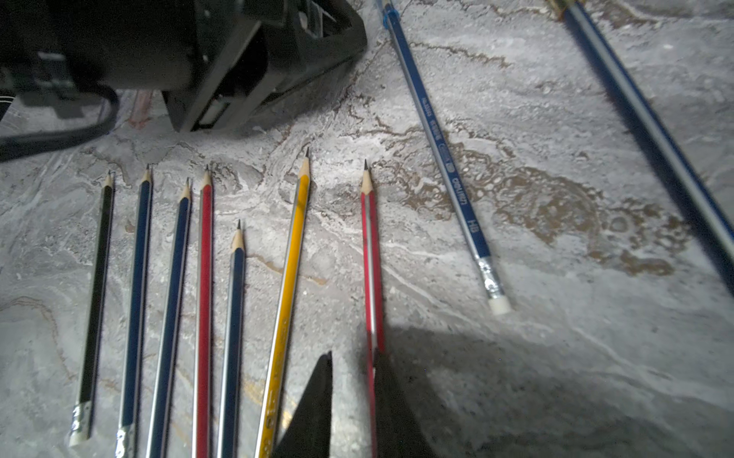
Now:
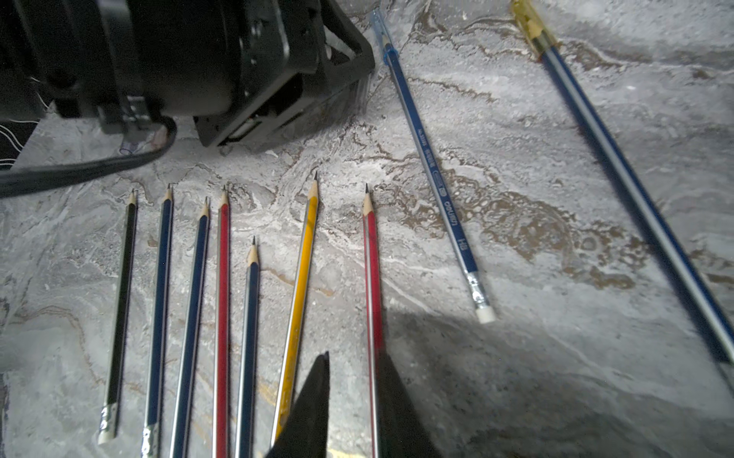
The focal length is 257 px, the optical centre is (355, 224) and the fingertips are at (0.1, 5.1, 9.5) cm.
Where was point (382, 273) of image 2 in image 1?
[381, 260]
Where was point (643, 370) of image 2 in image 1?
[684, 369]
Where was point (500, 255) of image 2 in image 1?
[516, 238]
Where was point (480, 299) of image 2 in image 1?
[494, 288]
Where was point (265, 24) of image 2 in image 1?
out of view
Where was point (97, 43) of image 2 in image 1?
out of view
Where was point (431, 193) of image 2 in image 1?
[436, 169]
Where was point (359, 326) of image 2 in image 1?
[355, 318]
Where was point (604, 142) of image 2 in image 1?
[639, 107]
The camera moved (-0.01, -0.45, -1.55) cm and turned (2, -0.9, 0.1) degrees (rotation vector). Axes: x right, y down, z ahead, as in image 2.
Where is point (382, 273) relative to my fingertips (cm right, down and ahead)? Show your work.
In image 1: (381, 260)
Lens distortion: small
With the camera's turn undone = (381, 260) rotated by (-2, 0.9, -0.1) degrees = (385, 269)
Shift in y = 269 − 273 = -4 px, too small to triangulate
Depth ≈ 13.7 cm
Right of the camera = (x − centre x) × depth ÷ focal length = (382 − 355) × 13.7 ÷ 257 = 1.4 cm
Down from the camera = (y − centre y) × depth ÷ focal length = (273 − 224) × 13.7 ÷ 257 = 2.6 cm
From the fingertips = (right, down, depth) − fingertips = (1.4, 2.6, 13.7) − (0.1, 5.1, 9.5) = (1.3, -2.5, 4.2) cm
Between the fingers? no
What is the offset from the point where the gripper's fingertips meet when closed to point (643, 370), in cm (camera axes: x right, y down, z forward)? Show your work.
In image 1: (684, 369)
Lens distortion: small
With the camera's turn undone = (684, 369) rotated by (-2, 0.9, -0.1) degrees = (702, 384)
Shift in x = 702 − 643 = 59 px
Pixels from centre = 702 − 355 = 347 px
Depth = (focal length × move right − pixels from centre × move ahead) ÷ shift = (257 × (-0.01) − 347 × (-1.55)) ÷ 59 = (-2.57 − (-537.85)) ÷ 59 = 535.28 ÷ 59 = 9.1 cm
Right of the camera ≈ 10.2 cm
Down from the camera ≈ 4.8 cm
From the fingertips = (right, down, depth) − fingertips = (10.2, 4.8, 9.1) − (0.1, 5.1, 9.5) = (10.1, -0.3, -0.4) cm
Between the fingers? no
